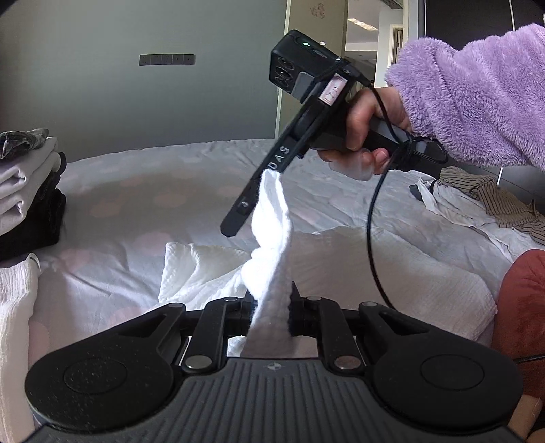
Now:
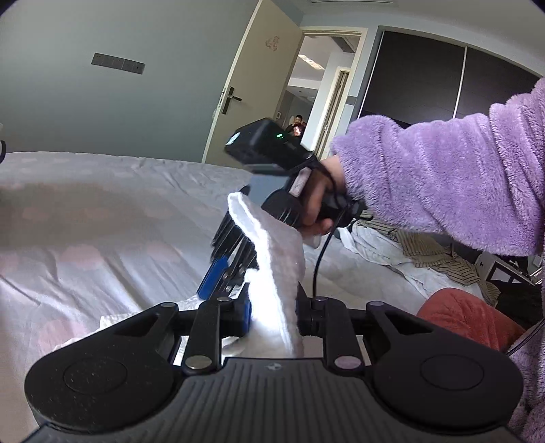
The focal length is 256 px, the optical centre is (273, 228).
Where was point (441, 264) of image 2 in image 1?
[524, 224]
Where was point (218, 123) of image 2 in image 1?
[283, 98]
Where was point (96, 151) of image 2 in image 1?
[164, 144]
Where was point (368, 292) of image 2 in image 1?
[454, 257]
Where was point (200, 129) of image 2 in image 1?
[267, 106]
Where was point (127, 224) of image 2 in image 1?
[200, 206]
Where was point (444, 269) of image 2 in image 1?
[527, 229]
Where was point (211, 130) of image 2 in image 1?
[278, 106]
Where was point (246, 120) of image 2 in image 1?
hidden
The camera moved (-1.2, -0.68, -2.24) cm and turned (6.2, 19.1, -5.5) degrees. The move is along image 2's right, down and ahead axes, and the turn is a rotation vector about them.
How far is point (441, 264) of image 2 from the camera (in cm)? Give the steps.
Same point in image 1: (524, 224)
Lens distortion: too large to triangulate
Estimated depth ≈ 67.1 cm
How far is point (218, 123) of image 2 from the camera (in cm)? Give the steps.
Same point in image 1: (283, 98)
Lens distortion: too large to triangulate
Estimated depth ≈ 204.6 cm
